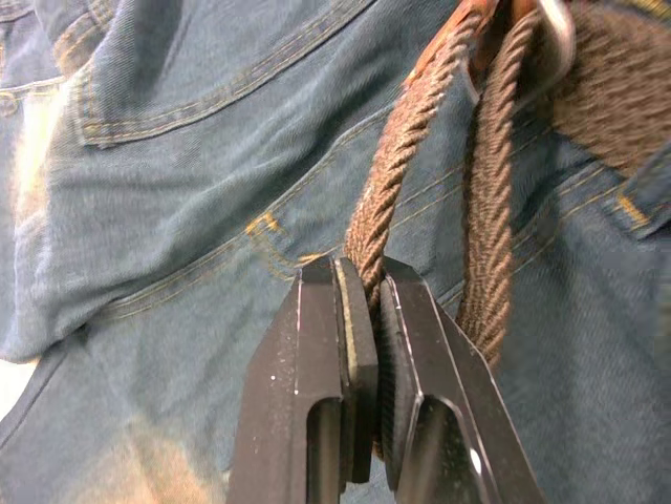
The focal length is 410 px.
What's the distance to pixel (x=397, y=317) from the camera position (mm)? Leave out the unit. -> 68
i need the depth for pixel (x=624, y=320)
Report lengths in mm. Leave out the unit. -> 115
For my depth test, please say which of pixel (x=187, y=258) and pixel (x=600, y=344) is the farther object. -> pixel (x=187, y=258)
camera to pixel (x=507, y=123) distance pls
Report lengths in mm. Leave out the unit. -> 96
